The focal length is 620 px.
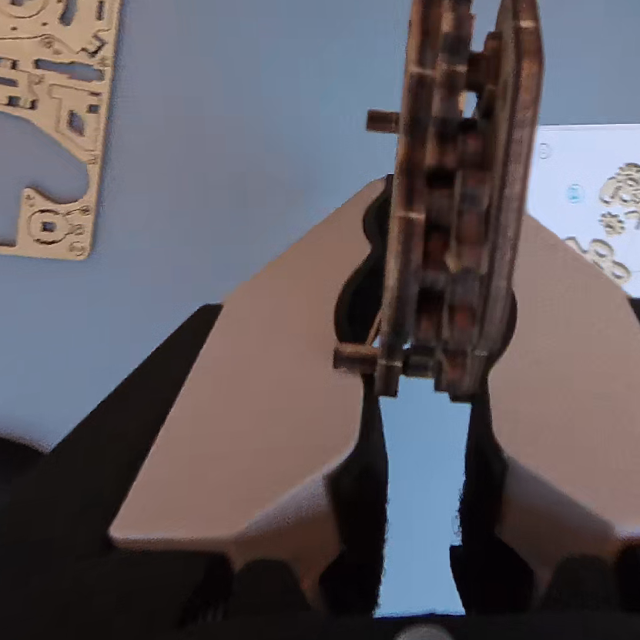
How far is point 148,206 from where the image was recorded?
0.720 feet

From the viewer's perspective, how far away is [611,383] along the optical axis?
3.04 inches

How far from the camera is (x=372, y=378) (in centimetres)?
8.4

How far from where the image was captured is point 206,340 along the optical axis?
9.4 cm

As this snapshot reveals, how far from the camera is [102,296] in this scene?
22.5 centimetres

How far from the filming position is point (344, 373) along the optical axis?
0.085 metres

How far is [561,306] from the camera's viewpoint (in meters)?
0.089

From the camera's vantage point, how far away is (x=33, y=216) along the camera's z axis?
213mm

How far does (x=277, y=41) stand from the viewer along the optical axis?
0.212 m
